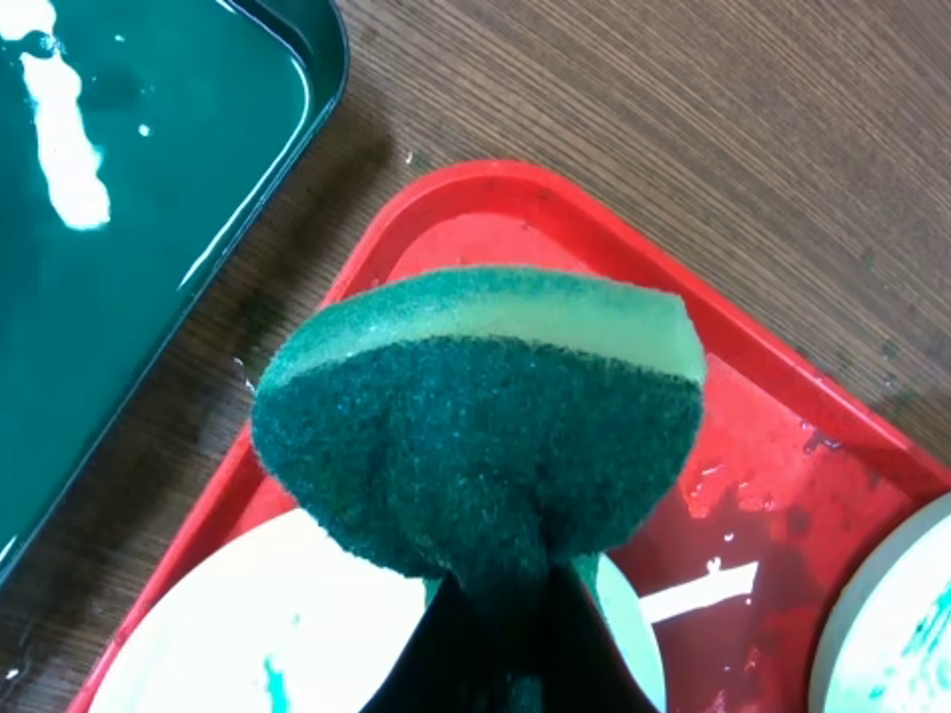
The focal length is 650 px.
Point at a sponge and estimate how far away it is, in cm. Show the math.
Location: (477, 413)
Opposite edges: (357, 299), (638, 524)
Size in pixels = sqrt((638 - 357)**2 + (524 - 299)**2) = 360 px
True size ~ 4.4 cm
Depth = focal length * true size / size in pixels = 650 * 4.4 / 360 = 7.9 cm
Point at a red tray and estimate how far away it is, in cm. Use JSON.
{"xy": [809, 477], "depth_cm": 26.5}
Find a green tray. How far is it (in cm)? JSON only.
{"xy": [99, 123], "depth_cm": 18.2}
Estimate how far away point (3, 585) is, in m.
0.19
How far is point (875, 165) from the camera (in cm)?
26.3
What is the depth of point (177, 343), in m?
0.20
